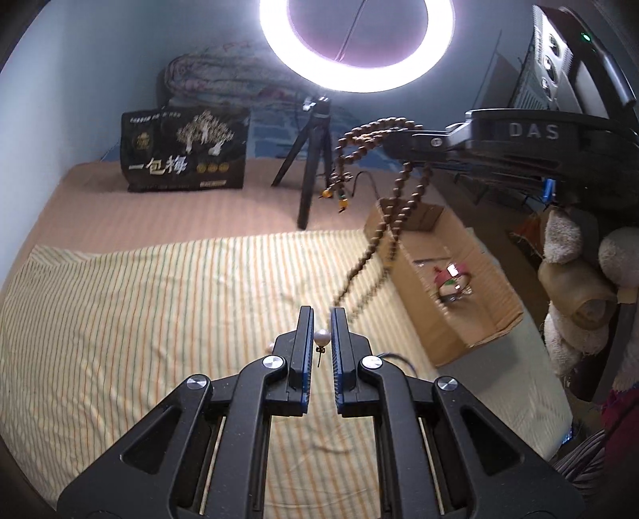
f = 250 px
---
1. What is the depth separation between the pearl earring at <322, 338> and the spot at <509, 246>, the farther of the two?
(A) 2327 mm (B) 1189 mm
B
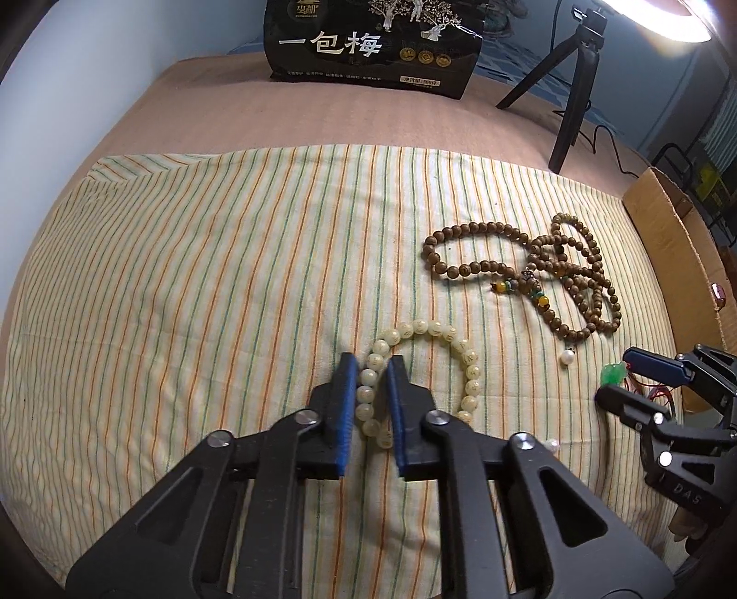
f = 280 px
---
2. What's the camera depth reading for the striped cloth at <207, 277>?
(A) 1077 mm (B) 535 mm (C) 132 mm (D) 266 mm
C
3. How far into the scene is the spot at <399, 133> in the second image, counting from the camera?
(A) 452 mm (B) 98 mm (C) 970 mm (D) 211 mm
D
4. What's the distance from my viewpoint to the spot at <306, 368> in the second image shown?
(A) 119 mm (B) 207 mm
A
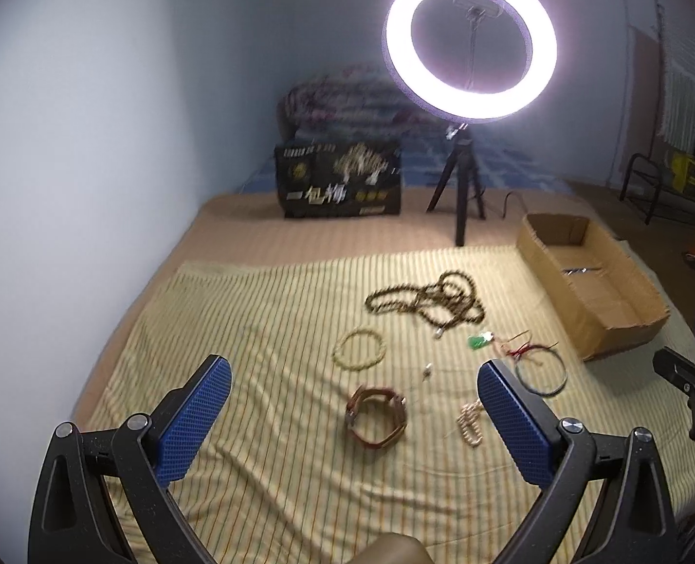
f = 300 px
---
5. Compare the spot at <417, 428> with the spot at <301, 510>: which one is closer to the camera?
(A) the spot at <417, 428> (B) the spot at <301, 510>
B
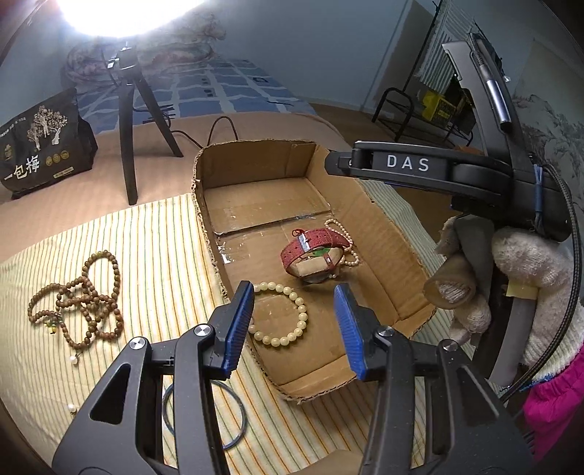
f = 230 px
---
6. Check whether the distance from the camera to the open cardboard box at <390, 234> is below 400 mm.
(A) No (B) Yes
B
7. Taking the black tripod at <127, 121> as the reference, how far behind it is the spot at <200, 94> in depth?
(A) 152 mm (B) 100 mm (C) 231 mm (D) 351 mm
D
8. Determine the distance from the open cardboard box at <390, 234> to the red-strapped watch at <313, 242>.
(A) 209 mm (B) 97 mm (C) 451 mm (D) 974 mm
B
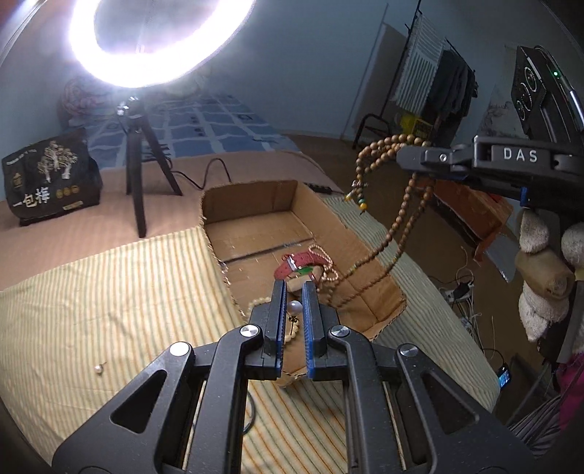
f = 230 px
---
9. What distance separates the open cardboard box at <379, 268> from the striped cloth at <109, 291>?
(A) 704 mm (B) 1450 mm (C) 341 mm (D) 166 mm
C
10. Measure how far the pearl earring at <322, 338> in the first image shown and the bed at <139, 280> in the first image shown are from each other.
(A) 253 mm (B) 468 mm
A
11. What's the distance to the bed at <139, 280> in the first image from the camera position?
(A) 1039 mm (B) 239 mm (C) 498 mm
B
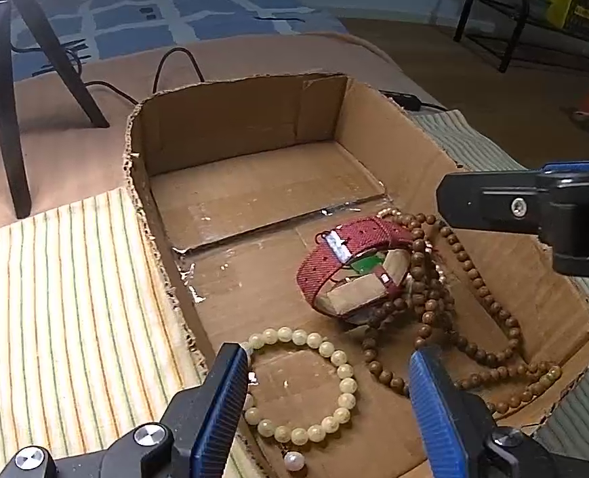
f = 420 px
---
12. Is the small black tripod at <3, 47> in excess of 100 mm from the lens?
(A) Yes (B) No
A
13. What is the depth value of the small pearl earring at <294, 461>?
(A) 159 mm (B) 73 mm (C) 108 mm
A
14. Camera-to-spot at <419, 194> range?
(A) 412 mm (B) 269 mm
B
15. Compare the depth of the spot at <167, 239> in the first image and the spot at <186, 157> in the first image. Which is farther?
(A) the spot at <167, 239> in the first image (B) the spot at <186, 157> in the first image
B
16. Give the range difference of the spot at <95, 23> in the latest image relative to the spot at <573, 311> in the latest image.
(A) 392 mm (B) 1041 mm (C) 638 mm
A
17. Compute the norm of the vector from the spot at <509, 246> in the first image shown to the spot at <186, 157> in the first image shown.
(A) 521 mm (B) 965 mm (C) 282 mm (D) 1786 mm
D
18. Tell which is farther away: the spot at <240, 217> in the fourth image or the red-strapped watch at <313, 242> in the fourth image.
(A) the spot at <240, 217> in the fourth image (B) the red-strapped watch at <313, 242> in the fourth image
A
